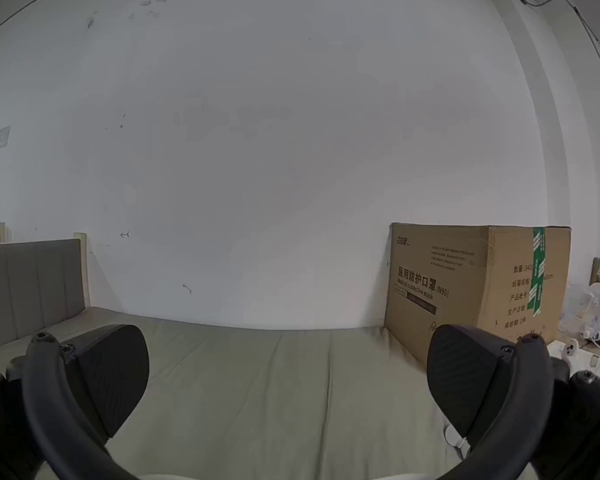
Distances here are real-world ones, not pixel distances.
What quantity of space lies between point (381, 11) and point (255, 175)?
1.277 metres

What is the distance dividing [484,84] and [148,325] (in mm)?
2313

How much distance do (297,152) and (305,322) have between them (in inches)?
30.22

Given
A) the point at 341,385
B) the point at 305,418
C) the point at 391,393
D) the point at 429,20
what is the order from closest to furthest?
1. the point at 305,418
2. the point at 391,393
3. the point at 341,385
4. the point at 429,20

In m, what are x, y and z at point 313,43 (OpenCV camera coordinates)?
(0.082, -0.997, 1.014)

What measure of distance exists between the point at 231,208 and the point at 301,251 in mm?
360

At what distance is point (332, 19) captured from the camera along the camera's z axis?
1.007m

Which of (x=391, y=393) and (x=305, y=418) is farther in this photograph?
(x=391, y=393)

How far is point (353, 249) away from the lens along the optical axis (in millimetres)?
1118

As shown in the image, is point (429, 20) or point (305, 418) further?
point (429, 20)

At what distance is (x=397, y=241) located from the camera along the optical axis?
42.36 inches

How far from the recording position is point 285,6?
3.201ft

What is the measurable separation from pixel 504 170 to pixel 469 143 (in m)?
0.332

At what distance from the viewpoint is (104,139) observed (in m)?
0.949

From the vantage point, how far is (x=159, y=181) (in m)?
1.004

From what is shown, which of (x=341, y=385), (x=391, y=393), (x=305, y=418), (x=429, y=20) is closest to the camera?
(x=305, y=418)

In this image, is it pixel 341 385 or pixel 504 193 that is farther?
pixel 504 193

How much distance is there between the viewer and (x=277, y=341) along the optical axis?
968mm

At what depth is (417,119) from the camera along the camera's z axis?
1098 mm

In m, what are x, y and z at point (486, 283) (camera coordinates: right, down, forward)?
(0.488, 0.128, 0.538)

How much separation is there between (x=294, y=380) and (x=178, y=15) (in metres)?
1.853

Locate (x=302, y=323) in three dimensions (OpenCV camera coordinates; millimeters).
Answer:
(14, 383, 1118)

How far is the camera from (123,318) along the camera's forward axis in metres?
0.951
